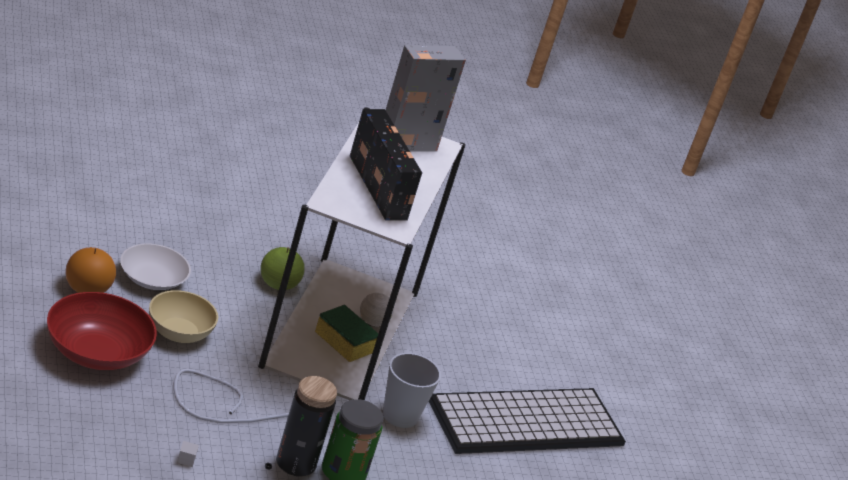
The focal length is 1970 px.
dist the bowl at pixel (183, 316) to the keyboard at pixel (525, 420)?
~1.9 feet.
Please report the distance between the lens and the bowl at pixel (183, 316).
~10.3 feet.
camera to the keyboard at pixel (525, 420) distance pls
~10.3 feet.
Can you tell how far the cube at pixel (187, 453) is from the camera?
~9.4 feet.
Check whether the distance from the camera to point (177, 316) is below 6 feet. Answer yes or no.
No.
